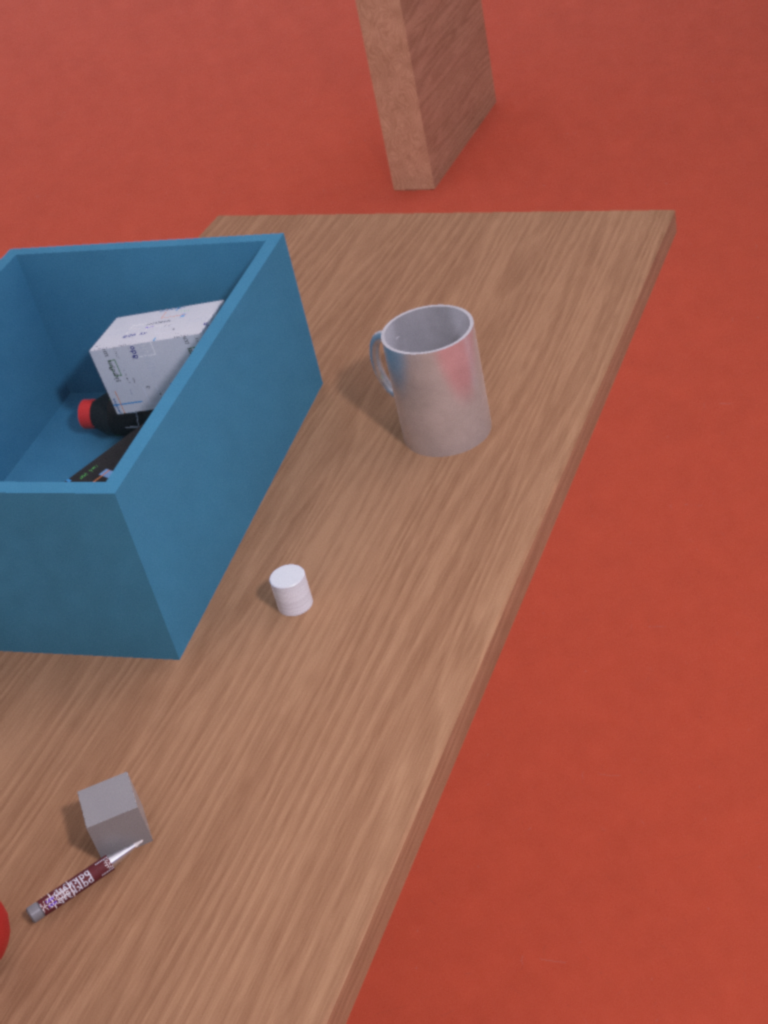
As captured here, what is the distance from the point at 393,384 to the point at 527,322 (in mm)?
239

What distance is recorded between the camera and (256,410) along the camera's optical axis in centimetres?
125.1

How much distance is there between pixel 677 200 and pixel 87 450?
84.94 inches

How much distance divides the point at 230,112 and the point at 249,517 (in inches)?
127.65

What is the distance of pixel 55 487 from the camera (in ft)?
3.39

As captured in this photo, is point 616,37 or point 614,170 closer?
point 614,170

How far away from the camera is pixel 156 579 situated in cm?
107.4

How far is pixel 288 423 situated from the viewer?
132.2 centimetres

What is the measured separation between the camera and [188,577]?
1126 mm

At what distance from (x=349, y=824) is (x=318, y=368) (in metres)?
0.58

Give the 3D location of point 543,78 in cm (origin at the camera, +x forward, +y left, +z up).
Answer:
(394.6, -45.5, 123.7)

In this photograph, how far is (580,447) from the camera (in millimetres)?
1261

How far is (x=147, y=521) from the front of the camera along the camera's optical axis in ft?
3.48

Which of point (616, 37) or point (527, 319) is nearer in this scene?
point (527, 319)

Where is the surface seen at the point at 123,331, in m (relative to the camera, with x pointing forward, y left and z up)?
(1.320, 0.249, 0.172)

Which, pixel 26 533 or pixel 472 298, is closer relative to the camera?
pixel 26 533

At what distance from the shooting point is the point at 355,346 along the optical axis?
145.4 centimetres
